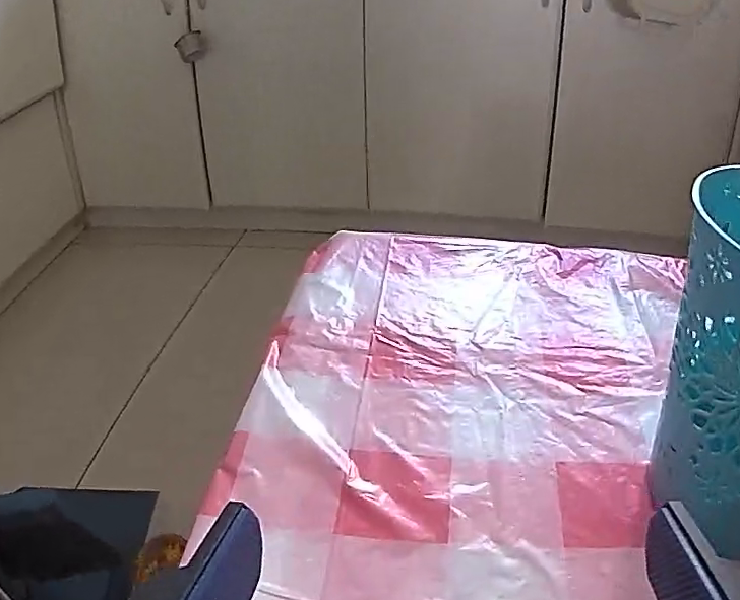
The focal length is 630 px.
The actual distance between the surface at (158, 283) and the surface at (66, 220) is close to 36 centimetres.
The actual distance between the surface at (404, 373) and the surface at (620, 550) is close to 17 centimetres.
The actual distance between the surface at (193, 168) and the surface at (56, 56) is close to 44 centimetres.
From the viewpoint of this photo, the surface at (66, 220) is 143 centimetres away.
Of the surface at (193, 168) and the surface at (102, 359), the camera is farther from the surface at (193, 168).
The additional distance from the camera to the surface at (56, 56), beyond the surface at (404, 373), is 86 centimetres.
